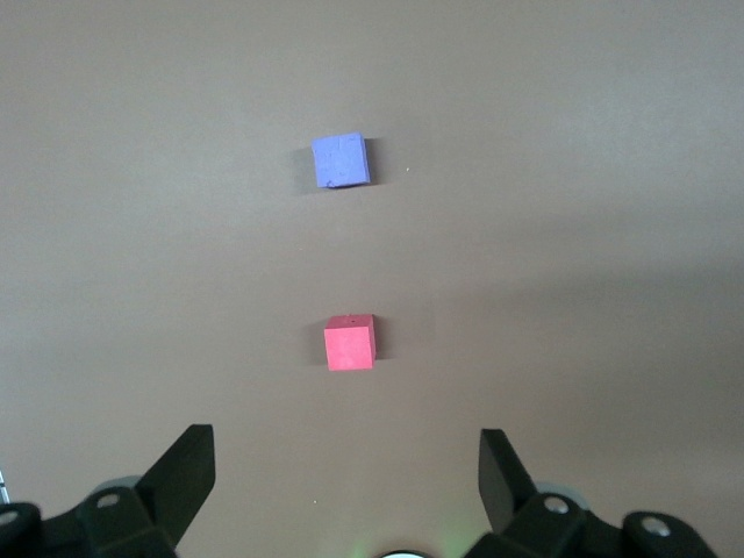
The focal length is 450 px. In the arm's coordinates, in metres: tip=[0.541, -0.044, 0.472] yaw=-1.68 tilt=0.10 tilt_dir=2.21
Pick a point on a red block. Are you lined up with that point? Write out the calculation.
Red block: pixel (350, 334)
Where the gripper would land: (393, 275)
Gap right in the picture ~ -0.056 m
Gap up in the picture ~ -0.070 m
Picture right, in the arm's axes = (cos(yaw), sin(yaw)) = (cos(-1.68), sin(-1.68)) = (-0.109, -0.994)
Picture up, in the arm's axes = (-sin(yaw), cos(yaw)) = (0.994, -0.109)
Move = gap right * picture right + gap up * picture up = -0.056 * (-0.109, -0.994) + (-0.070) * (0.994, -0.109) = (-0.063, 0.063) m
New position = tip + move = (0.541, -0.044) + (-0.063, 0.063) = (0.478, 0.019) m
Length of the move = sqrt((-0.063)**2 + 0.063**2) = 0.089 m
Lined up (within 0.02 m)? 0.089 >= 0.02, so no
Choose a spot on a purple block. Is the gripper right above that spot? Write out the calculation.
Purple block: pixel (340, 156)
Where the gripper would land: (393, 275)
Gap right in the picture ~ -0.061 m
Gap up in the picture ~ 0.156 m
Picture right, in the arm's axes = (cos(yaw), sin(yaw)) = (cos(-1.68), sin(-1.68)) = (-0.109, -0.994)
Picture up, in the arm's axes = (-sin(yaw), cos(yaw)) = (0.994, -0.109)
Move = gap right * picture right + gap up * picture up = -0.061 * (-0.109, -0.994) + 0.156 * (0.994, -0.109) = (0.162, 0.044) m
New position = tip + move = (0.541, -0.044) + (0.162, 0.044) = (0.703, 0.000) m
Length of the move = sqrt(0.162**2 + 0.044**2) = 0.168 m
Lined up (within 0.02 m)? 0.168 >= 0.02, so no
